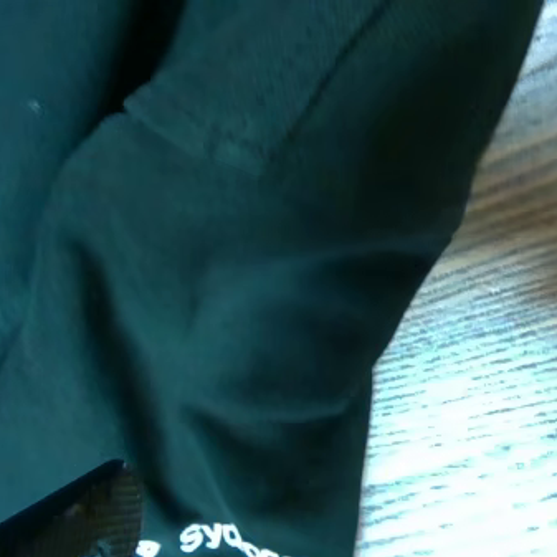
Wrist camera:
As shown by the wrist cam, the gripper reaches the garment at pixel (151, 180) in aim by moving up.
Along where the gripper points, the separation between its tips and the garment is 5.6cm.
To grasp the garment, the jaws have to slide left.
